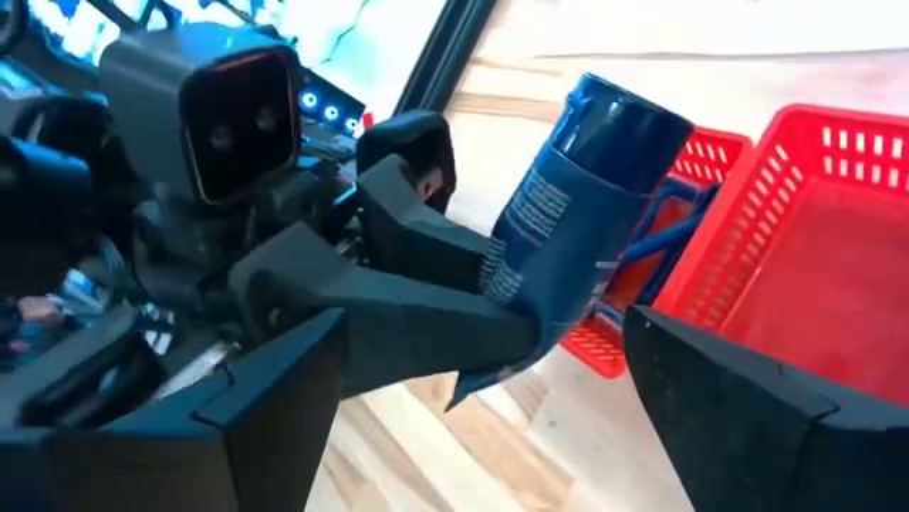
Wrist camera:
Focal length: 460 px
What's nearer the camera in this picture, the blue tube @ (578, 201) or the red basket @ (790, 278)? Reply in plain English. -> The nearer one is the blue tube.
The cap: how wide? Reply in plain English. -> Something like 0.017 m.
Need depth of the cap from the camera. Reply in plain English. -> Maybe 0.096 m.
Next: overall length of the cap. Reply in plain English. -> Approximately 0.025 m.
